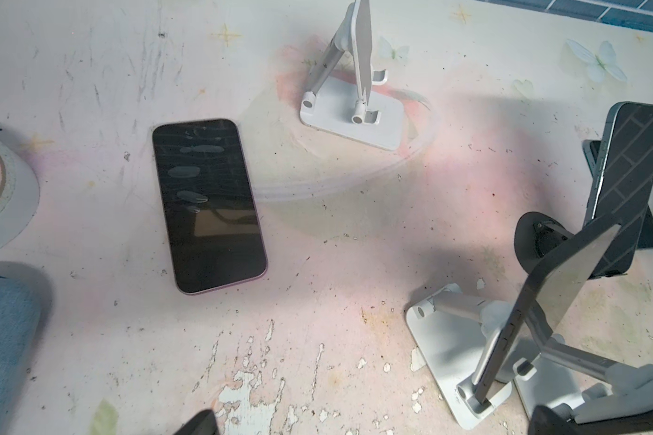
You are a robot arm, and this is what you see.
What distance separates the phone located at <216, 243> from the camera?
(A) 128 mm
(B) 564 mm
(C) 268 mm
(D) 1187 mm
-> (C) 268 mm
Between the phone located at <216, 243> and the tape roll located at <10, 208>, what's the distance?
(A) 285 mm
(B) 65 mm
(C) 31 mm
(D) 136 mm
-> (D) 136 mm
